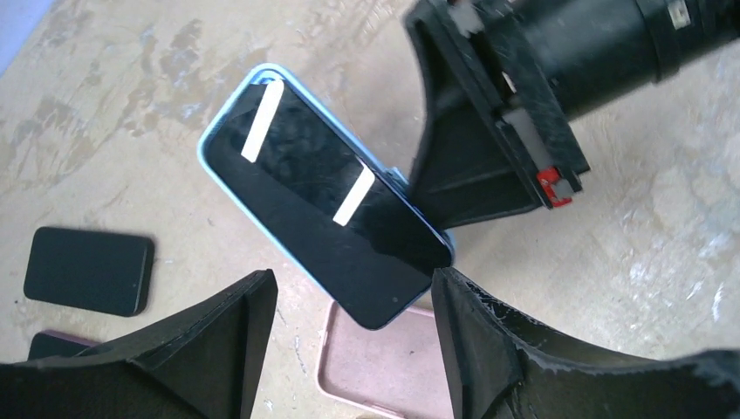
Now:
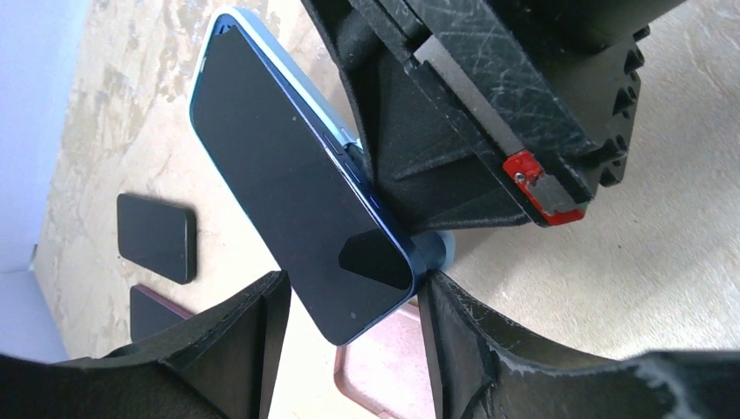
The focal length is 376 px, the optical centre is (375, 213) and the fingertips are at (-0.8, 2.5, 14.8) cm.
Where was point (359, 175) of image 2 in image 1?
[400, 189]
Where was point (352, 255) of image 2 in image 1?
[389, 245]
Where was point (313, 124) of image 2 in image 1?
[362, 157]
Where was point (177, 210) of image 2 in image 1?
[133, 238]
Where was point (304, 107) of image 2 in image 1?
[354, 146]
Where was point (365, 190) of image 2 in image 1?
[405, 197]
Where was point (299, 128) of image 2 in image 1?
[349, 160]
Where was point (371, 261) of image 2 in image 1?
[408, 250]
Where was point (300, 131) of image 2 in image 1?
[348, 161]
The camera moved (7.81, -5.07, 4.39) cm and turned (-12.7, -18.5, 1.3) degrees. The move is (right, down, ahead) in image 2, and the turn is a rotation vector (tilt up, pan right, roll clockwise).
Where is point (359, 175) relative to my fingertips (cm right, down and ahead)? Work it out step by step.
Match in image 1: (400, 189)
Lens distortion: small
Corrected for the turn = (400, 189) rotated by (12.7, 18.5, -1.3) degrees = (532, 94)
Shift in x = 532 − 359 = 173 px
Pixels from centre = 532 − 375 = 157 px
Depth = (focal length × move right − pixels from centre × move ahead) ÷ shift = (376 × 7.81 − 157 × 4.39) ÷ 173 = (2936.56 − 689.23) ÷ 173 = 2247.33 ÷ 173 = 13.0 cm
Right of the camera = (x − centre x) × depth ÷ focal length = (359 − 375) × 13.0 ÷ 376 = -0.6 cm
Down from the camera = (y − centre y) × depth ÷ focal length = (175 − 213) × 13.0 ÷ 376 = -1.3 cm
From the fingertips = (right, down, depth) − fingertips = (-0.6, -1.3, 13.0) − (-0.8, 2.5, 14.8) = (0.2, -3.8, -1.8) cm
Between the fingers? no
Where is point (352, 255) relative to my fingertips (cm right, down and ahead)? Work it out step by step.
Match in image 1: (389, 245)
Lens distortion: small
Corrected for the turn = (389, 245) rotated by (12.7, 18.5, -1.3) degrees = (517, 158)
Shift in x = 517 − 352 = 165 px
Pixels from centre = 517 − 375 = 142 px
Depth = (focal length × move right − pixels from centre × move ahead) ÷ shift = (376 × 7.81 − 142 × 4.39) ÷ 165 = (2936.56 − 623.38) ÷ 165 = 2313.18 ÷ 165 = 14.0 cm
Right of the camera = (x − centre x) × depth ÷ focal length = (352 − 375) × 14.0 ÷ 376 = -0.9 cm
Down from the camera = (y − centre y) × depth ÷ focal length = (255 − 213) × 14.0 ÷ 376 = 1.6 cm
From the fingertips = (right, down, depth) − fingertips = (-0.9, 1.6, 14.0) − (-0.8, 2.5, 14.8) = (-0.1, -0.9, -0.8) cm
Between the fingers? maybe
